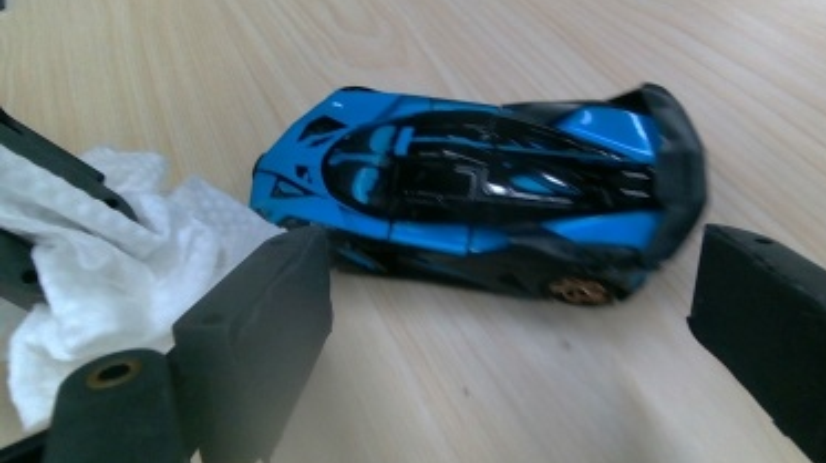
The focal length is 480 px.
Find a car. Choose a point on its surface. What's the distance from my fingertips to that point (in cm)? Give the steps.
Where the fingertips would meet: at (506, 248), depth ≈ 11.2 cm
Car: at (537, 198), depth ≈ 14.0 cm
Ahead = object depth - fingertip depth = 14.0 - 11.2 = 2.8 cm
Right of the fingertips ≈ 1.1 cm
Down from the fingertips ≈ -1.3 cm
Straight-line distance = √(ahead² + right² + down²) = √(2.8² + 1.1² + (-1.3)²) = 3.3 cm
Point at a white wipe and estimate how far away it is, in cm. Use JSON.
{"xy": [125, 271], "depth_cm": 10.5}
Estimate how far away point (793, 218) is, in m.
0.162
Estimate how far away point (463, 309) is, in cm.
15.6
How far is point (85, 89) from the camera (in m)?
0.241
